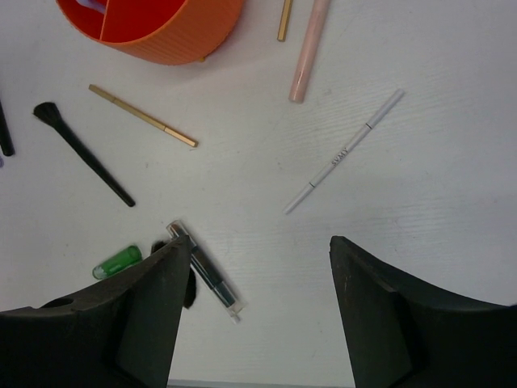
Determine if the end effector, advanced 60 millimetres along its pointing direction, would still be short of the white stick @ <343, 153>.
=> yes
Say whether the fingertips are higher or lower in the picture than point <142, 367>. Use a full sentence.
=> The fingertips are higher in the picture.
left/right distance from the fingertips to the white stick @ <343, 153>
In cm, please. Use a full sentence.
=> I need to move sideways to line up with the white stick @ <343, 153>, and the move is 7.7 centimetres to the right.
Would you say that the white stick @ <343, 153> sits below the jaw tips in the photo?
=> No.
